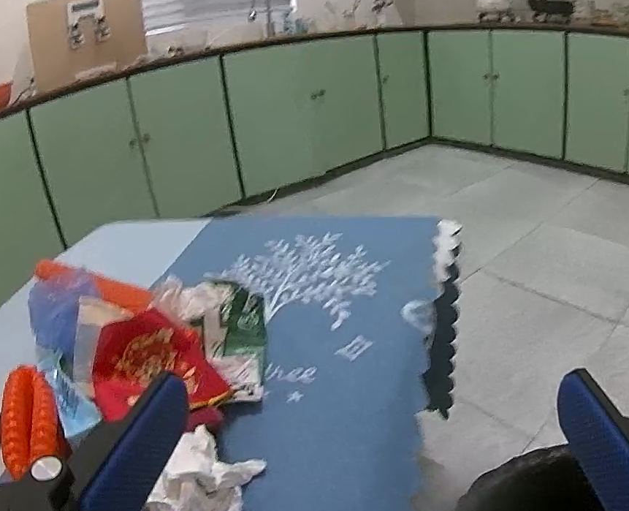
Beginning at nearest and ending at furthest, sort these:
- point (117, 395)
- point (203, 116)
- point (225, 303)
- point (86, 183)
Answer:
point (117, 395) → point (225, 303) → point (86, 183) → point (203, 116)

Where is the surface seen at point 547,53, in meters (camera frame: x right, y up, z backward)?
(1.128, 1.018, -1.842)

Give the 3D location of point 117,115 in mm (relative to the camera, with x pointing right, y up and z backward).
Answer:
(-801, 545, -1607)

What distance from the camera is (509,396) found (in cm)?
87.7

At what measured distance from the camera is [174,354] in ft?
0.97

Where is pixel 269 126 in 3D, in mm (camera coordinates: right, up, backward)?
(-220, 595, -2025)

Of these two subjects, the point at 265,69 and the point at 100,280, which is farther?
the point at 265,69

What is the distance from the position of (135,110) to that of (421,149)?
1695mm

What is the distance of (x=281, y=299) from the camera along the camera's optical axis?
1.459 ft

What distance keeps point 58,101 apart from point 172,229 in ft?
4.04

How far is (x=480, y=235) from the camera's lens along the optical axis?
155.3 cm

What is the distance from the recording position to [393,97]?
7.930 feet

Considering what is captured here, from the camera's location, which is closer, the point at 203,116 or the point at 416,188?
the point at 203,116

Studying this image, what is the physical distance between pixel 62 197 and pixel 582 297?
73.35 inches

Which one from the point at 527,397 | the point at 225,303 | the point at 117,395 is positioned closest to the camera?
the point at 117,395

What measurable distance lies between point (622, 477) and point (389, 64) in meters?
2.54

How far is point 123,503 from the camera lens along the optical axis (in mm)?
77

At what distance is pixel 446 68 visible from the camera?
2395mm

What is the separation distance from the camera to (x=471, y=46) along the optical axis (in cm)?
218.9

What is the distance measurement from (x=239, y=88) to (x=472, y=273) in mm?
1273

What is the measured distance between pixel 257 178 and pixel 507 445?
1.64 m

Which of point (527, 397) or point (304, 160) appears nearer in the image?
point (527, 397)

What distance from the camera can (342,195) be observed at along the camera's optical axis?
2105mm
